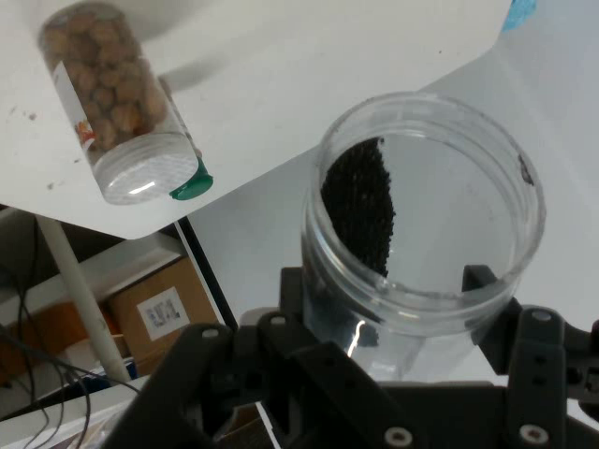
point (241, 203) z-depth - 111.4 centimetres
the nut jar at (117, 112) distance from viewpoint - 35.6 centimetres
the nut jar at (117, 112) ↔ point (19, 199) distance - 27.8 centimetres
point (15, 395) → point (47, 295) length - 26.6 centimetres
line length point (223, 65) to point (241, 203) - 60.7 centimetres
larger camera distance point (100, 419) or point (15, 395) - point (15, 395)
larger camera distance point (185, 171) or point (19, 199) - point (19, 199)
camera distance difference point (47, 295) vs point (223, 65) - 73.7 centimetres
